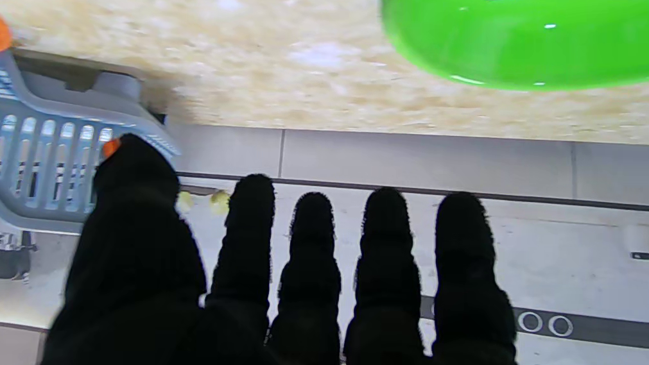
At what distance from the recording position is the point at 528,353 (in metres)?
0.55

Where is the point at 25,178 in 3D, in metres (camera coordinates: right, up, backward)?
(-0.324, 0.004, -0.373)

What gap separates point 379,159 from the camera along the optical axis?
2.012 feet

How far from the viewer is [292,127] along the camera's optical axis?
597mm

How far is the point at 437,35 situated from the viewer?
7.45 inches

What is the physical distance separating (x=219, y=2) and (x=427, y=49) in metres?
0.16

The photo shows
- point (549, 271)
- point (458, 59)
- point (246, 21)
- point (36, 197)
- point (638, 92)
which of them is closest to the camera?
point (458, 59)

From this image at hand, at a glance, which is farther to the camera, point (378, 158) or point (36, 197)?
point (378, 158)

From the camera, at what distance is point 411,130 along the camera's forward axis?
21.68 inches

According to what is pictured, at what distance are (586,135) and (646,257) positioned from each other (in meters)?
0.23

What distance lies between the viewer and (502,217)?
577 mm

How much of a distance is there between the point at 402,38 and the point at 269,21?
0.458 feet

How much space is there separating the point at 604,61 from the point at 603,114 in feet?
0.85

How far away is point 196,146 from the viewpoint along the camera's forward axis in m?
0.67

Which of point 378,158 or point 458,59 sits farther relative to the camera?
point 378,158

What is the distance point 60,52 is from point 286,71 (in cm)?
24.6

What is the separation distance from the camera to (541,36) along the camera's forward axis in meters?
0.20

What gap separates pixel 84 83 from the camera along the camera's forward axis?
0.41 m

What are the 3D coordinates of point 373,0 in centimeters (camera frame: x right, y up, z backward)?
(3.3, 12.2, -23.4)

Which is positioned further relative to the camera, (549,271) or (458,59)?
(549,271)

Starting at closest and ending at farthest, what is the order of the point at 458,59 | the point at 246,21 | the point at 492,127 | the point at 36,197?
the point at 458,59 < the point at 246,21 < the point at 36,197 < the point at 492,127

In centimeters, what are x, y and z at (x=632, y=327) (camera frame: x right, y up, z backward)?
(46.7, -22.0, -53.2)

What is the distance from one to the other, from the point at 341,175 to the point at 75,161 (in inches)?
15.18
